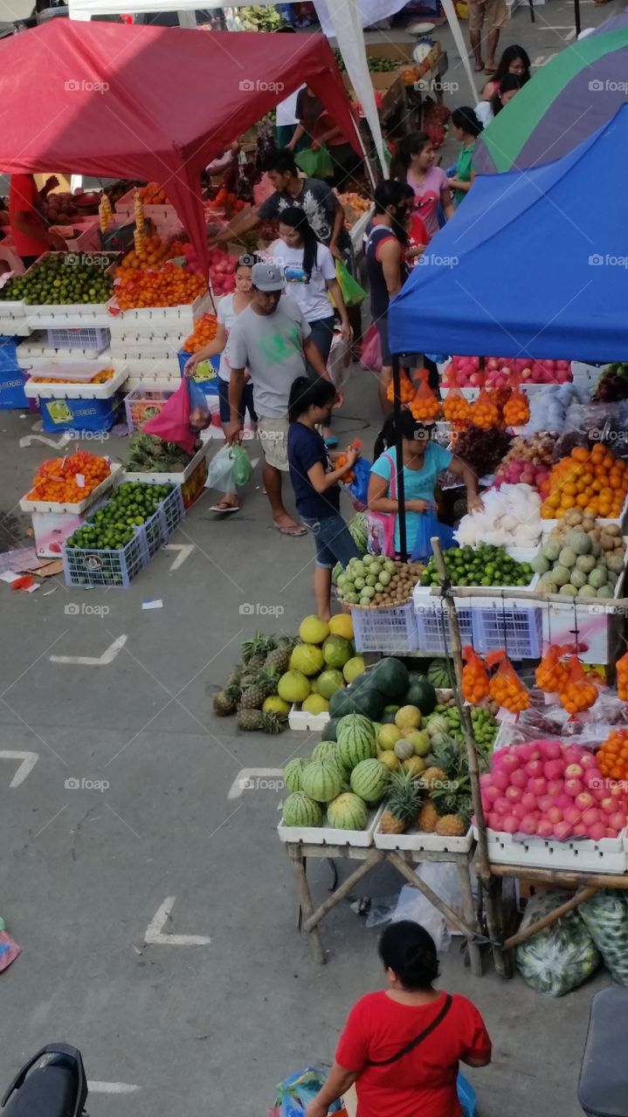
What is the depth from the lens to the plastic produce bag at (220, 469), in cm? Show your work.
Opposite edges: (224, 445), (227, 493)
True span parallel to the image plane ≈ 33.4 cm
Span in the image = √((227 - 224)² + (493 - 445)²) = 48 px
Focal length ≈ 1410 px
Depth = focal length × true span / span in the image = 1410 × 33.4 / 48 = 981.1 cm
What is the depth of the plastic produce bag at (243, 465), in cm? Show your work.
Opposite edges: (238, 444), (241, 486)
True span parallel to the image plane ≈ 29.2 cm
Span in the image = √((241 - 238)² + (486 - 444)²) = 42 px
Depth = focal length × true span / span in the image = 1410 × 29.2 / 42 = 980.3 cm
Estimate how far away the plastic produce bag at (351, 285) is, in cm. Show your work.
Opposite edges: (337, 259), (351, 306)
True span parallel to the image plane ≈ 38.1 cm
Span in the image = √((351 - 337)² + (306 - 259)²) = 49 px
Depth = focal length × true span / span in the image = 1410 × 38.1 / 49 = 1096.3 cm
